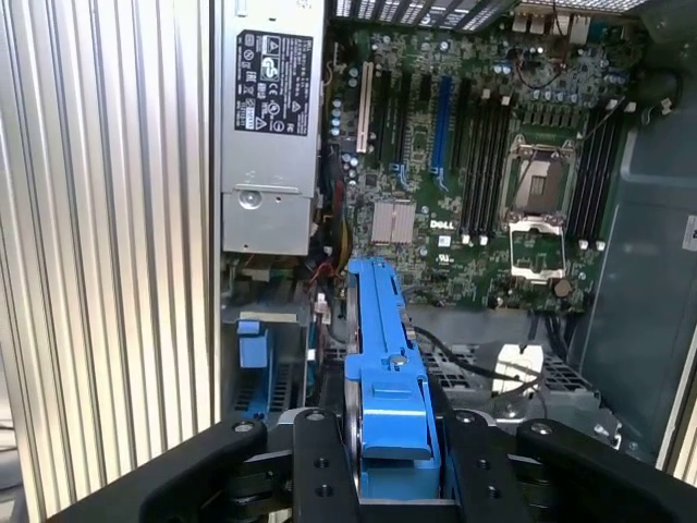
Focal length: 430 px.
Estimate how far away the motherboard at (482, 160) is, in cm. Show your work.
Actual span: about 29.0 cm
Endpoints: (479, 307), (485, 34)
Apparent span = sqrt((485 - 479)^2 + (307 - 34)^2) = 273 px
Depth = focal length * actual span / apparent span = 430 * 29.0 / 273 = 45.7 cm
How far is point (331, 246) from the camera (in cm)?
43.5
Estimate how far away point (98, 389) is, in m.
0.521
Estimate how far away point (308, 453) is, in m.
0.095
